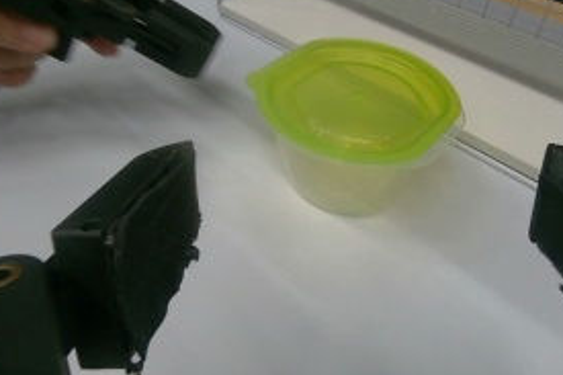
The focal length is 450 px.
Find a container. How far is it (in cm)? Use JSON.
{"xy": [359, 105], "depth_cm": 23.9}
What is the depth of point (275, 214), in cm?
25.3
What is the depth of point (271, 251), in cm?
23.5
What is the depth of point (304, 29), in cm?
37.9
